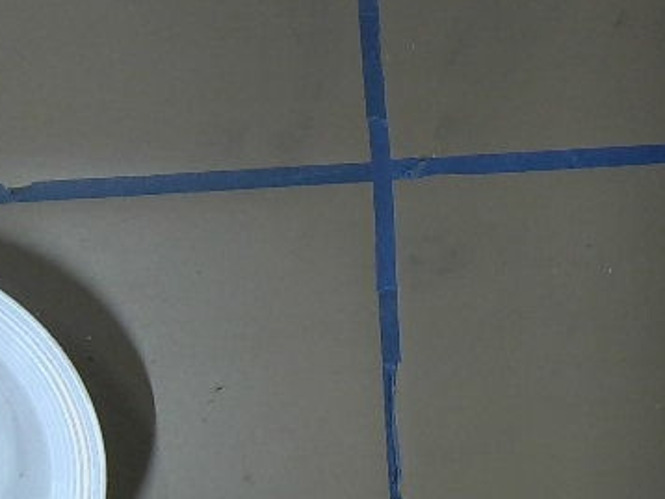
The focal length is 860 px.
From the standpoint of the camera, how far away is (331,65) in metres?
0.44

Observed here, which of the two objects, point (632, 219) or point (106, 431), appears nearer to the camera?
point (632, 219)

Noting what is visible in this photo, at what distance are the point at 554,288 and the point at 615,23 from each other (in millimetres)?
138

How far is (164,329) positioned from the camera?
46.0cm

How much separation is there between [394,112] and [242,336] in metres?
0.14

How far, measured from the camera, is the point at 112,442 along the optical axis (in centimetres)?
46.9

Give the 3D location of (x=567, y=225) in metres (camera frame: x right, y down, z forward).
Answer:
(0.123, -0.013, 0.441)

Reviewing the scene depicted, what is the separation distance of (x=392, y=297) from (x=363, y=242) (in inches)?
1.31

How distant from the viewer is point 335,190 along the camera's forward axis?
1.465ft

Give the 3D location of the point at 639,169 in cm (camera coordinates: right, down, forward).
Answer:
(15.9, -4.2, 43.6)

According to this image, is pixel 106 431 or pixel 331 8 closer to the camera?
pixel 331 8

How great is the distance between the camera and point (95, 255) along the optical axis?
0.46 m

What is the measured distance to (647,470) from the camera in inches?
17.88

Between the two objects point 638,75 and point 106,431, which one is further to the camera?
point 106,431

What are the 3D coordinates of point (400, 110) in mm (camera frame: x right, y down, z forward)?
(35, -70, 440)

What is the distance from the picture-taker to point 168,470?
46.9cm

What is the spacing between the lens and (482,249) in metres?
0.45

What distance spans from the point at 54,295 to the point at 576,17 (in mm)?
301

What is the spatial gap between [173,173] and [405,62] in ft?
0.43

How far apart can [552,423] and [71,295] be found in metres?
0.26

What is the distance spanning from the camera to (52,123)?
450 millimetres
